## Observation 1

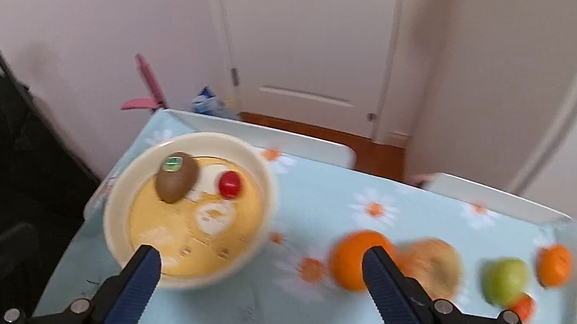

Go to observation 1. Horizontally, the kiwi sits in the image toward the left.
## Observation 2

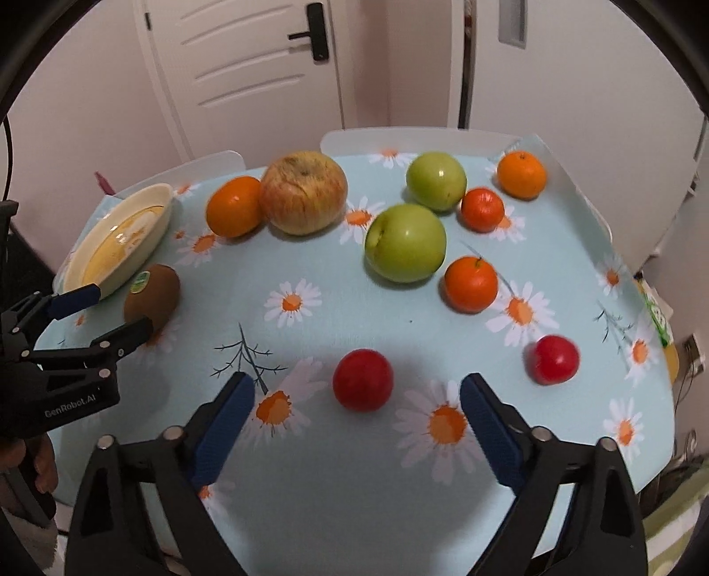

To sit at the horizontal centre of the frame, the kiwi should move right.
